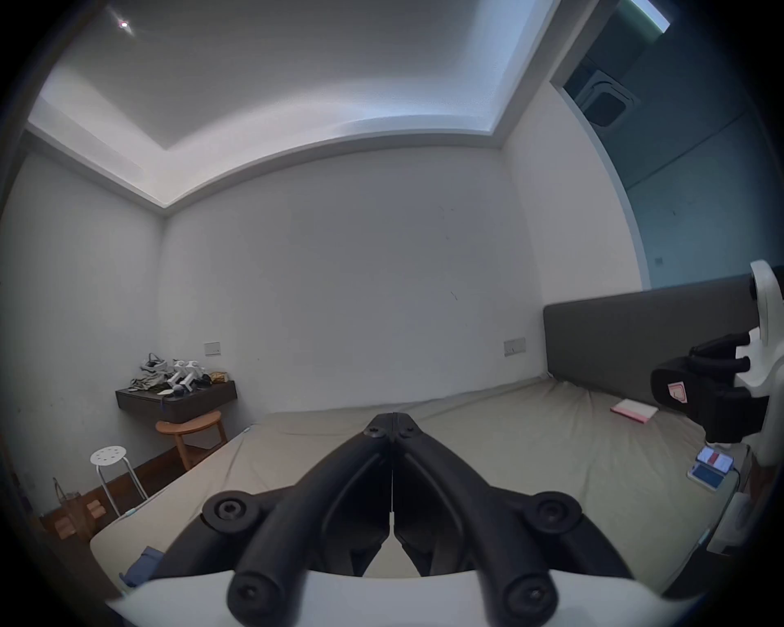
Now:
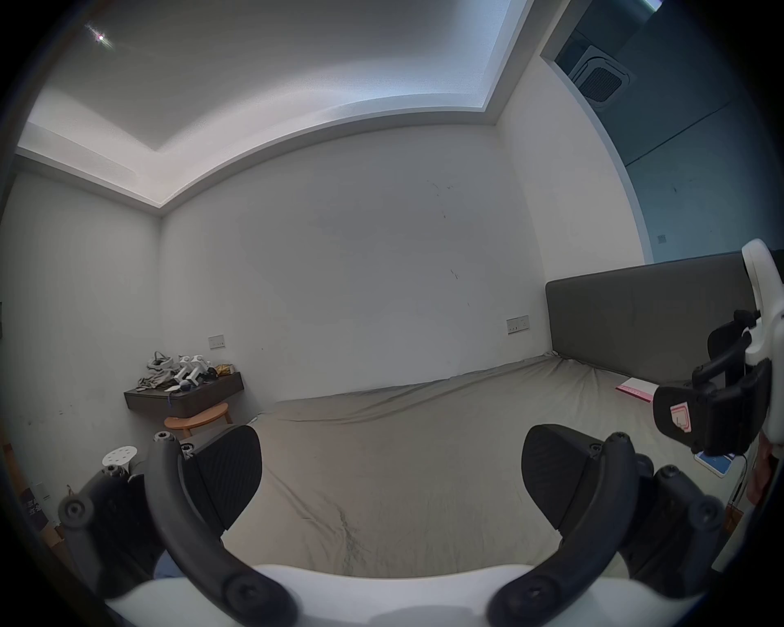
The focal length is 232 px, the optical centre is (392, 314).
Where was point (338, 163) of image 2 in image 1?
[346, 179]
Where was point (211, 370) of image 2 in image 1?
[205, 377]
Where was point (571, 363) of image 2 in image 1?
[566, 385]
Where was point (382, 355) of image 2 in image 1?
[380, 372]
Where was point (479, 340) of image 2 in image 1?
[476, 361]
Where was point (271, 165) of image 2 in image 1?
[279, 175]
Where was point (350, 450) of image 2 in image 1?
hidden
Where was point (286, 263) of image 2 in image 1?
[288, 274]
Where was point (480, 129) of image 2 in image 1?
[486, 152]
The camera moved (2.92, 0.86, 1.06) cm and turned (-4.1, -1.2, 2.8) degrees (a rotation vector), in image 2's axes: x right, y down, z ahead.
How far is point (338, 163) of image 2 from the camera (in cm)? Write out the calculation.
Match in image 1: (346, 179)
Lens distortion: too large to triangulate
Depth by eye ≈ 141.2 cm
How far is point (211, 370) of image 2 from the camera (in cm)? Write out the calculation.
Match in image 1: (205, 377)
Lens distortion: too large to triangulate
Depth by eye ≈ 123.1 cm
